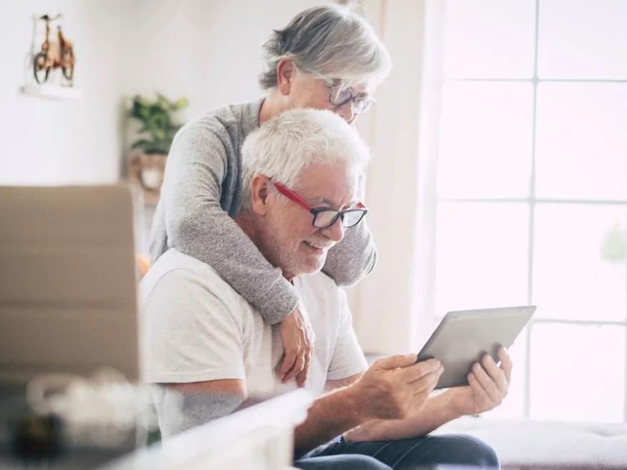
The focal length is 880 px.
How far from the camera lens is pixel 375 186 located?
13.2 feet

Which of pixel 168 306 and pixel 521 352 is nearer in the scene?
pixel 168 306

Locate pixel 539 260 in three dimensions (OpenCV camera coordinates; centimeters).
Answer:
(107, 12, 417)

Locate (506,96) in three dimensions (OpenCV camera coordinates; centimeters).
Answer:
(93, -66, 422)

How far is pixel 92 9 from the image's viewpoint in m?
3.94

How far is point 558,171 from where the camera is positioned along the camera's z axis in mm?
4184

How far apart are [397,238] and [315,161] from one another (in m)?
2.30

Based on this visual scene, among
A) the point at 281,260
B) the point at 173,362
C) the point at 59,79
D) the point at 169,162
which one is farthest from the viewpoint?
the point at 59,79

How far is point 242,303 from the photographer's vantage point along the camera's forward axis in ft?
5.52

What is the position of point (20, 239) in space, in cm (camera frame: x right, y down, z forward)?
(-42, 1, 129)

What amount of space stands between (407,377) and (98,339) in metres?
0.57

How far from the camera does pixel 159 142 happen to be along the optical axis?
4151mm

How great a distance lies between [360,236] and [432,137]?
84.5 inches

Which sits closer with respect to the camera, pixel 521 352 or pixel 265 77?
pixel 265 77

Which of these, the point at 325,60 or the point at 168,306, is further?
the point at 325,60

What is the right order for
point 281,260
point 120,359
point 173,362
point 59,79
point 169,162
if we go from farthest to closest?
point 59,79 → point 169,162 → point 281,260 → point 173,362 → point 120,359

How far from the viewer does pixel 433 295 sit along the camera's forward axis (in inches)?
164

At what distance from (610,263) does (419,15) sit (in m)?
1.46

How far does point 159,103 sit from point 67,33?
56 cm

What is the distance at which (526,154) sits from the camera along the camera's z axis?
13.8ft

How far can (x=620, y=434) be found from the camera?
8.69 ft

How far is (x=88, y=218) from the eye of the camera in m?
1.28

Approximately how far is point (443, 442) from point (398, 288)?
219 centimetres
